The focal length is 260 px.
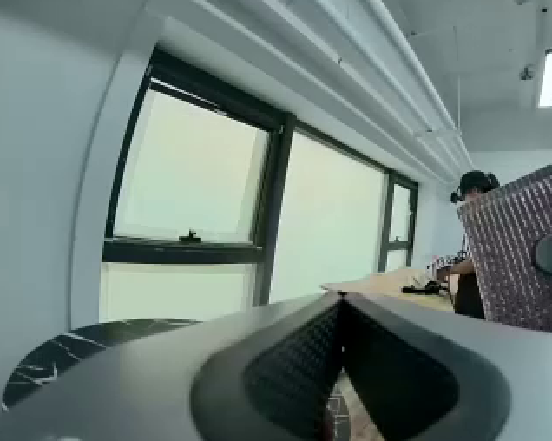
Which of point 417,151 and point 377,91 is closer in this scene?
point 377,91

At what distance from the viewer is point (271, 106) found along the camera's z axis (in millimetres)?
1504

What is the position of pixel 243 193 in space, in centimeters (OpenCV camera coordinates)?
(-19.5, -15.8, 158.8)

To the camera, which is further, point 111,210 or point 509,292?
point 111,210

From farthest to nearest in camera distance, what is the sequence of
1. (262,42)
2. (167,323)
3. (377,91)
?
(377,91), (262,42), (167,323)

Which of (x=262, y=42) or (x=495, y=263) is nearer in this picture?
(x=495, y=263)

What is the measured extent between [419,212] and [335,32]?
3.246m

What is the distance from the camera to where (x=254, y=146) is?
1570 millimetres

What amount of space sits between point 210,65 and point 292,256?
132.5cm

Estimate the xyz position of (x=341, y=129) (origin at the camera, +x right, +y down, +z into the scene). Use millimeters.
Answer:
(444, -637, 1705)

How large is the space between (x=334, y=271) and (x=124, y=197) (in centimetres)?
170.4

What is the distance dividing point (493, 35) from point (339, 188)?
237.9 cm

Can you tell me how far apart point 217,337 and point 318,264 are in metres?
2.083

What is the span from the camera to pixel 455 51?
6.853ft

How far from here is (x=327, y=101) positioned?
1431 millimetres

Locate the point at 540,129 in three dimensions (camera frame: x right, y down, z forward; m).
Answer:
(4.071, -1.252, 2.555)

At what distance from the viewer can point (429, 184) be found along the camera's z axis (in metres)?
3.341

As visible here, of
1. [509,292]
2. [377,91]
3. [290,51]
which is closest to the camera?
[509,292]

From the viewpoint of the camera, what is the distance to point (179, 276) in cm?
137.2

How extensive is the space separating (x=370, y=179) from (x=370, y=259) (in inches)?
34.45

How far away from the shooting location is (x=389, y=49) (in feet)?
3.112

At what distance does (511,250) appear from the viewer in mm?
128

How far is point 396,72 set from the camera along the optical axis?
1.223 meters
